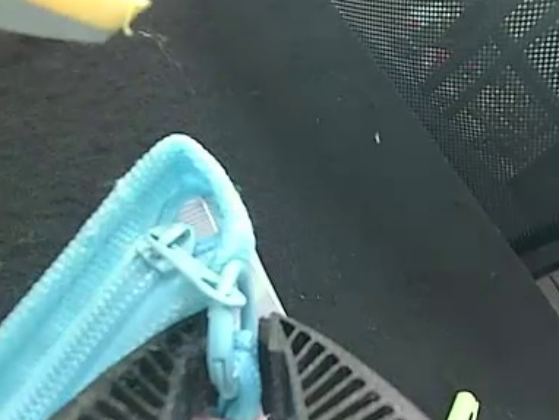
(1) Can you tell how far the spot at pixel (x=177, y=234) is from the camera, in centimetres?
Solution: Around 13.4 centimetres.
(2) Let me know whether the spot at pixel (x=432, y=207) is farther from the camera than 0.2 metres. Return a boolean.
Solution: True
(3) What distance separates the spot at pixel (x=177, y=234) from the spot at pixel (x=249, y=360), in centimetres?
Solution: Around 2.9 centimetres.
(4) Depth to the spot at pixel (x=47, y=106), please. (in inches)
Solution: Around 14.9 inches.
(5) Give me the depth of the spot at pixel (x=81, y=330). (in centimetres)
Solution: Around 12.8 centimetres.
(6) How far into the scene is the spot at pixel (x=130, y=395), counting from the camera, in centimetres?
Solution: Around 10.1 centimetres.
